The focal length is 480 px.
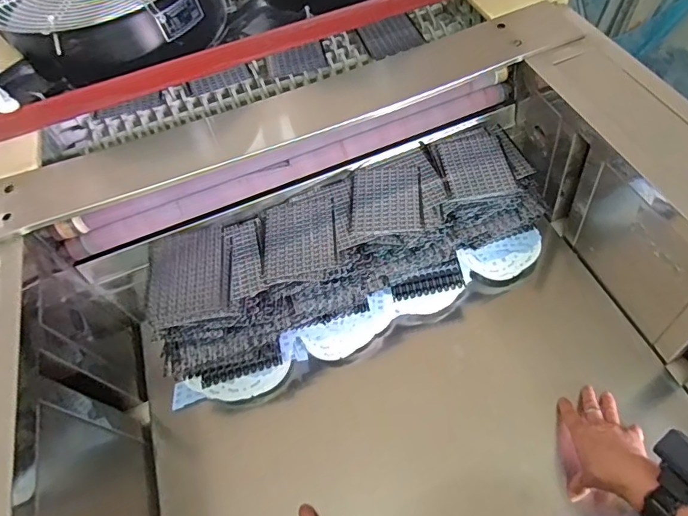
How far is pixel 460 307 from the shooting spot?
0.80 metres

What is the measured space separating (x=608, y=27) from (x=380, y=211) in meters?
1.61

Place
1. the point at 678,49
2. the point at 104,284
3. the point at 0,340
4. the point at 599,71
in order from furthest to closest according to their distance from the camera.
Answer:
the point at 678,49 → the point at 104,284 → the point at 599,71 → the point at 0,340

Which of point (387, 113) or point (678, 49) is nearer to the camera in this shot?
point (387, 113)

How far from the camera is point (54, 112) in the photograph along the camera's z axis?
0.75m

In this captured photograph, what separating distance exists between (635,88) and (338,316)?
1.722ft

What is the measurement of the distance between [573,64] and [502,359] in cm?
44.8

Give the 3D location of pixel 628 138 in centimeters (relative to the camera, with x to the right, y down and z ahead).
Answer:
(36.1, -15.1, 55.2)

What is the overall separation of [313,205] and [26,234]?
1.122ft

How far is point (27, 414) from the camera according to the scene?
0.53 meters

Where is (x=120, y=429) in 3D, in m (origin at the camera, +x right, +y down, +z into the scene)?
(-0.278, 0.215, 0.694)

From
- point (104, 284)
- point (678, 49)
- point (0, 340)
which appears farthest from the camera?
point (678, 49)

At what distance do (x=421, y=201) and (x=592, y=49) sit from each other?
0.35 metres

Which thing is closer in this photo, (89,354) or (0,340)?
(0,340)

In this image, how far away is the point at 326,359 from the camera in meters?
0.74

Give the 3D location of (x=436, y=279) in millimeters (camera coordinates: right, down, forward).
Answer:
(141, 31, 706)

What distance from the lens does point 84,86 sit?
0.75 m

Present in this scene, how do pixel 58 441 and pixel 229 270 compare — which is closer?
pixel 58 441

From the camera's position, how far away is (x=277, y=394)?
2.496 ft

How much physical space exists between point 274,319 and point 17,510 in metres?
0.30

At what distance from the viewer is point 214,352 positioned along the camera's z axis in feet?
2.23

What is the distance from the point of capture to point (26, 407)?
531 millimetres

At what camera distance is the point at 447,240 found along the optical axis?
0.68 meters
